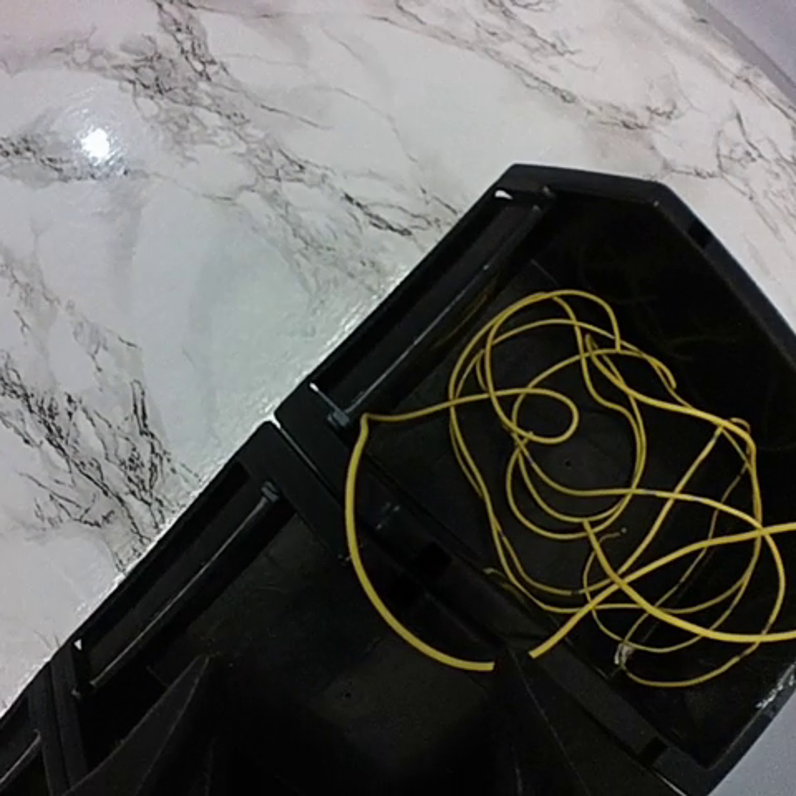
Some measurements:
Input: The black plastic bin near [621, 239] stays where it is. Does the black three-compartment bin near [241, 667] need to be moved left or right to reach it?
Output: Right.
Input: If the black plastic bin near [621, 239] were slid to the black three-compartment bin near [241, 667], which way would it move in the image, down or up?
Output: Down.
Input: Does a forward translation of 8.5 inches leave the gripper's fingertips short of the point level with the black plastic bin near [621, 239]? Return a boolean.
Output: False
